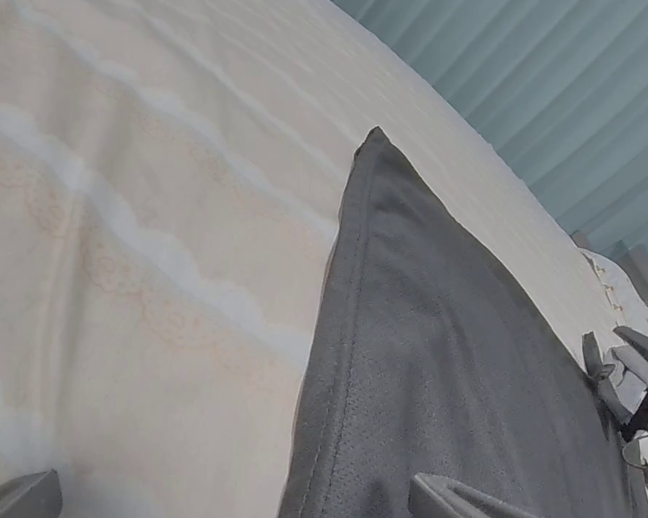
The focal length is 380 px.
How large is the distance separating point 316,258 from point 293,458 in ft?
0.309

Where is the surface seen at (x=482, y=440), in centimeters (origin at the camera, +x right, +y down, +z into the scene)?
(8.5, 8.9, 18.0)

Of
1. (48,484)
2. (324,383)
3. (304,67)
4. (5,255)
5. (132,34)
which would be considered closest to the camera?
(48,484)

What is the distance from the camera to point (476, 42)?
133.2 cm

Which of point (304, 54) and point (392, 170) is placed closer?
point (392, 170)

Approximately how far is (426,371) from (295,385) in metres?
0.078

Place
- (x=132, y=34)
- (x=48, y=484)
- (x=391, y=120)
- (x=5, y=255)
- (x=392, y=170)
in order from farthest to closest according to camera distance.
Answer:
(x=391, y=120) > (x=392, y=170) > (x=132, y=34) > (x=5, y=255) > (x=48, y=484)

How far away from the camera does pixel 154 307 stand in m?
0.108

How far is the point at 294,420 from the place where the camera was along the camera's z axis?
0.118 m

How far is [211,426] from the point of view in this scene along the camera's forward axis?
0.321 feet

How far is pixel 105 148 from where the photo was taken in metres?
0.132

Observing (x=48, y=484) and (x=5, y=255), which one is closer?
(x=48, y=484)

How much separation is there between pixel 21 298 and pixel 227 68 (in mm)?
224

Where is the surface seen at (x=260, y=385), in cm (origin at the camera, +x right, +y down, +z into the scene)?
(-2.0, 4.1, 11.8)

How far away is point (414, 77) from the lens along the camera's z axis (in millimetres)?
994

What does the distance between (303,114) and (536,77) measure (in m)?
1.482

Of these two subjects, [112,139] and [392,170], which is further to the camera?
[392,170]

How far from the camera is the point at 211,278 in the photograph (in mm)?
131

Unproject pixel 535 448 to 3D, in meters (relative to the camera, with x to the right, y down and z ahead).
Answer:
(0.143, 0.116, 0.221)

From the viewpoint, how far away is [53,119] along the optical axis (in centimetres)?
12.3

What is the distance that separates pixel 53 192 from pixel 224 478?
107 millimetres

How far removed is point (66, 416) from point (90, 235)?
5.9cm

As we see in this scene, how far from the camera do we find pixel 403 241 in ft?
0.792
